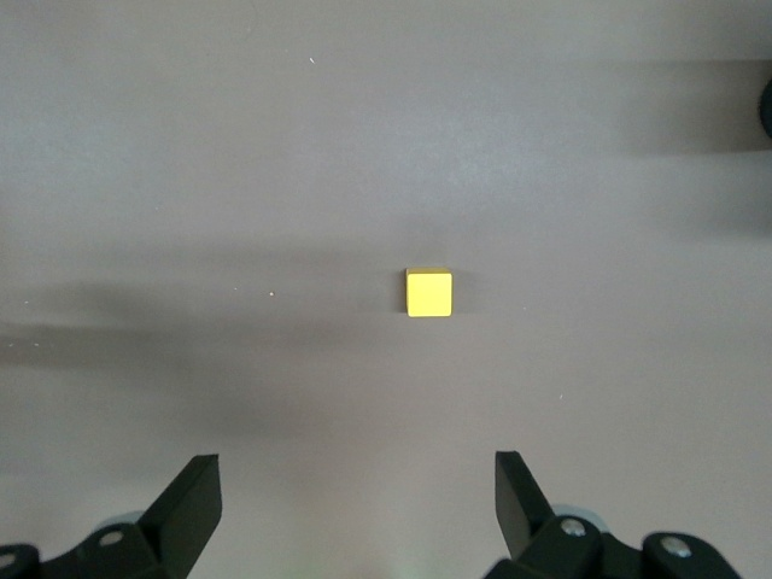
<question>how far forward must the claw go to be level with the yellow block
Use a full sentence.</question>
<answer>To be level with the yellow block, the gripper must still advance 14.5 inches.</answer>
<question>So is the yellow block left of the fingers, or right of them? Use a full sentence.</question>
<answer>To line up with the yellow block, the gripper must shift right.</answer>
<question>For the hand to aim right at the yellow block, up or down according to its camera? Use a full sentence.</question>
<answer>For the jaws to point directly at the yellow block, the camera frame direction is up.</answer>
